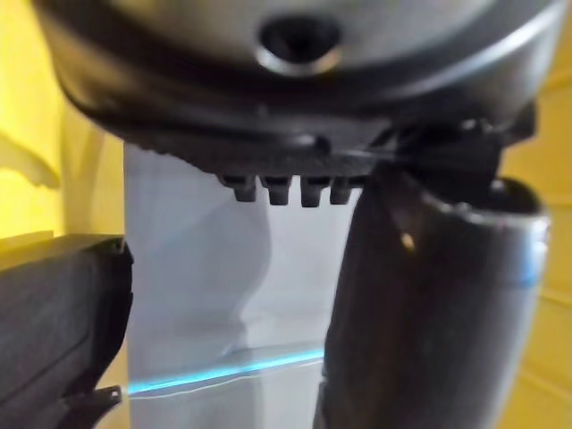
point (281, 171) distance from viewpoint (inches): 2.7
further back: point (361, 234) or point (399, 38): point (361, 234)
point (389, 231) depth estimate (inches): 2.2
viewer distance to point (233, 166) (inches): 2.6
